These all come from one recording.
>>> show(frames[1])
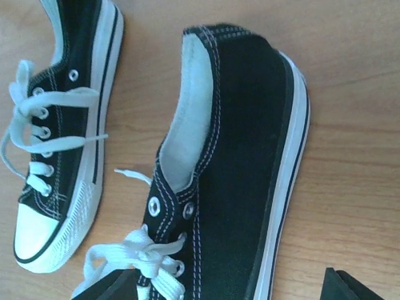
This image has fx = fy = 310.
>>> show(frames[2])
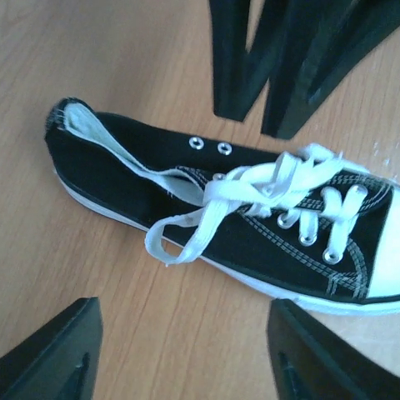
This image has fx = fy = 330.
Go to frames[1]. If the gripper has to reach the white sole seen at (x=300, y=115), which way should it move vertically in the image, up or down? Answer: up
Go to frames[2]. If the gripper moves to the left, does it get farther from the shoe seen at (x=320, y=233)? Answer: Yes
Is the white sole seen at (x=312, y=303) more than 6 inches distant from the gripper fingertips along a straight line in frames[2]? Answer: No
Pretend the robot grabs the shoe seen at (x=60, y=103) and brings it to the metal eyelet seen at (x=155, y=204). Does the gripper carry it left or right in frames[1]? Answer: right
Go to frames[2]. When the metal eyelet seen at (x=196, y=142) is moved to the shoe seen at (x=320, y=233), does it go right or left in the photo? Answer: right
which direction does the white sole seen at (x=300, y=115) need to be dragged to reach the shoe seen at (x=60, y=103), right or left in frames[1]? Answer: left
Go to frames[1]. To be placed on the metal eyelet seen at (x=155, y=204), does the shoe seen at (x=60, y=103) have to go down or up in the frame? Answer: down
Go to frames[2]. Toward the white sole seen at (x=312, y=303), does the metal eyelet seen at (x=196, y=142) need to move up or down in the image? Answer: down
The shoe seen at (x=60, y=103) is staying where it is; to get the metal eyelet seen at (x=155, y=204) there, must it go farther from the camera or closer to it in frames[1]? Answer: farther
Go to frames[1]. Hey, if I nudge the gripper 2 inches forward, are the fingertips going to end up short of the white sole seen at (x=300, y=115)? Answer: Yes
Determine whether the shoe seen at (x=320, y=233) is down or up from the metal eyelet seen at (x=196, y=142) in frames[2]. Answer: down
